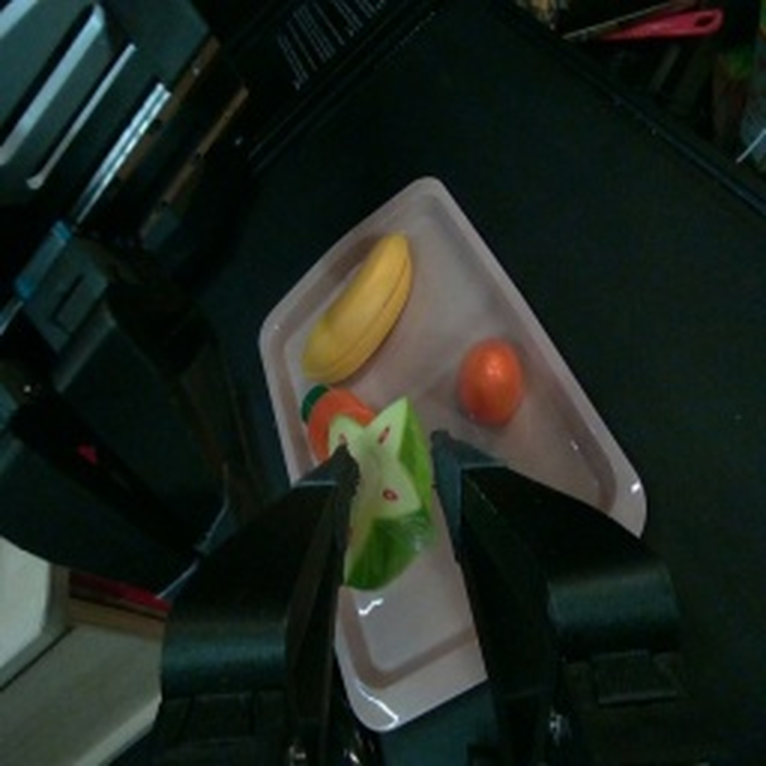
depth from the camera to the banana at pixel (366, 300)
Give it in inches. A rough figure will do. 11 in.
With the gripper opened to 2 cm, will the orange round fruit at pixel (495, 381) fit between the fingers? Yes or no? No.
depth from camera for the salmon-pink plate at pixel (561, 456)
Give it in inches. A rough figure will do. 9 in.
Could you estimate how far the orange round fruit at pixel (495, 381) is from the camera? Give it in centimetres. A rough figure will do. 22 cm.
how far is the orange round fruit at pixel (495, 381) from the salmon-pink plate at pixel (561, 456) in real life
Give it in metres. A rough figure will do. 0.04 m.
